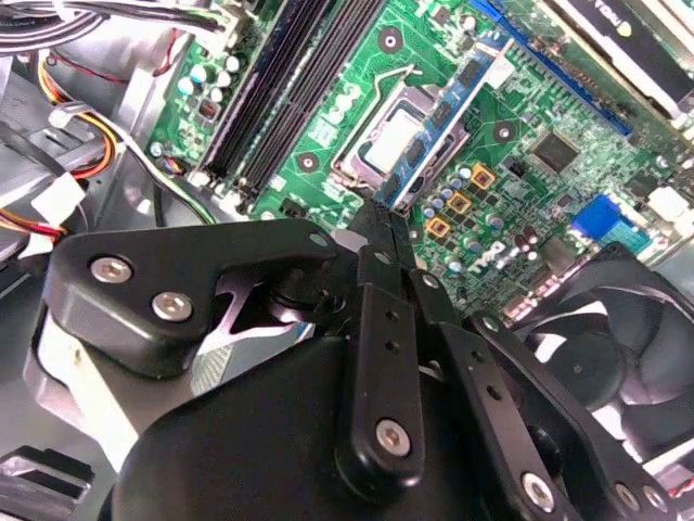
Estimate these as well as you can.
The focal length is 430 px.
Operator: Estimate depth: the black fan seen at (607, 326).
Robot: Maybe 18.6 cm.
Operator: What's the extra depth of point (198, 159) beyond point (345, 264)?
Robot: Roughly 11.9 cm farther from the camera.
Operator: Determine the distance from the black fan seen at (607, 326) to point (638, 254).
Robot: Close to 6.2 cm.
